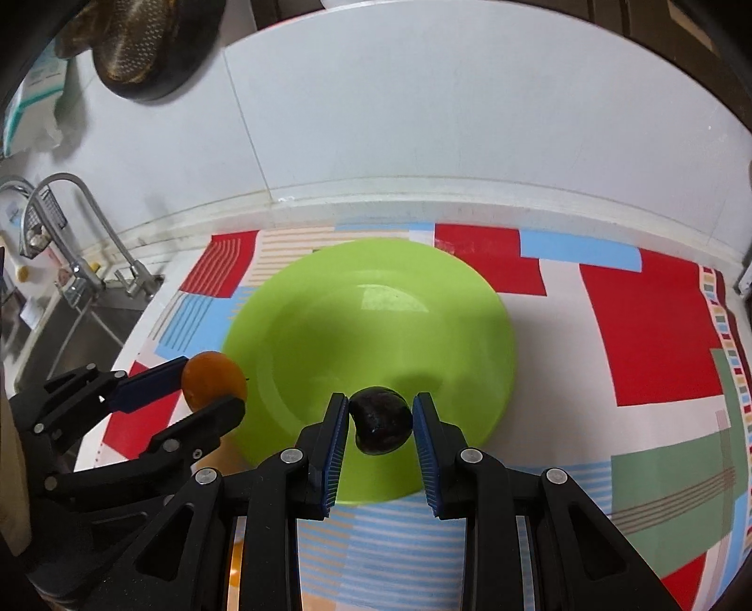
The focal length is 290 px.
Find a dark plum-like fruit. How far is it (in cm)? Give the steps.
Location: (382, 419)
Edge pixels: (374, 386), (389, 453)
Size in the image = √((389 − 374)² + (453 − 386)²) = 69 px
Actual size ≈ 2.9 cm
Distance from the camera = focal length × actual size ÷ size in the image = 290 × 2.9 ÷ 69 = 12.2 cm
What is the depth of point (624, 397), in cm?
15.5
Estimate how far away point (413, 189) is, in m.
0.27
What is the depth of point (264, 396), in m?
0.19
